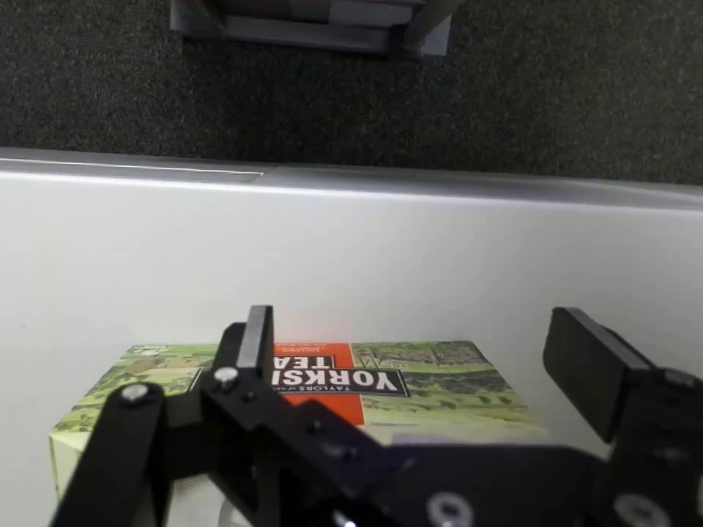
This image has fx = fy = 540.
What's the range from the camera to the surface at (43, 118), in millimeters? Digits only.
1256

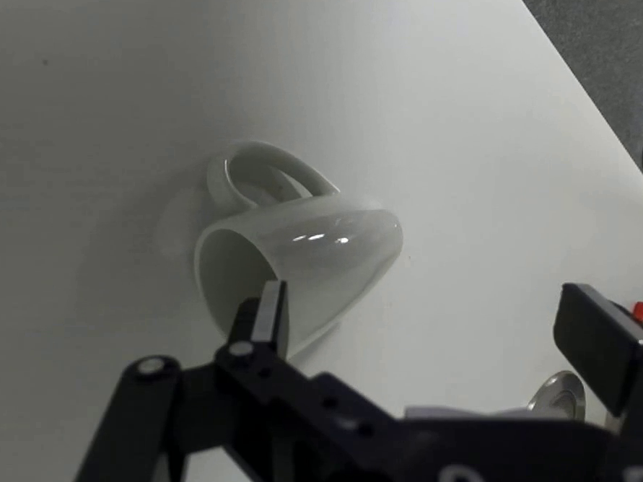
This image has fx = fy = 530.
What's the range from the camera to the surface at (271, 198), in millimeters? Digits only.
291

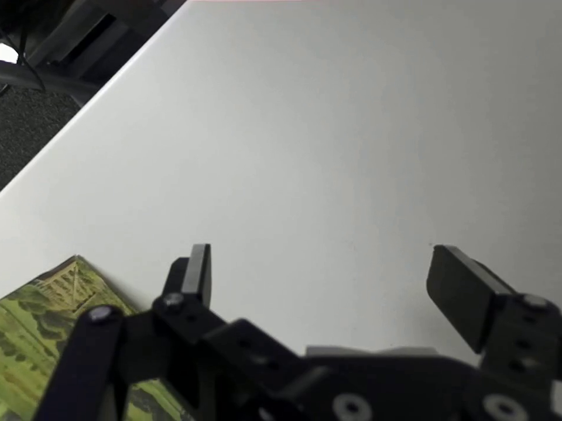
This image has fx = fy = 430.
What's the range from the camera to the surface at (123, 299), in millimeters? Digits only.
299

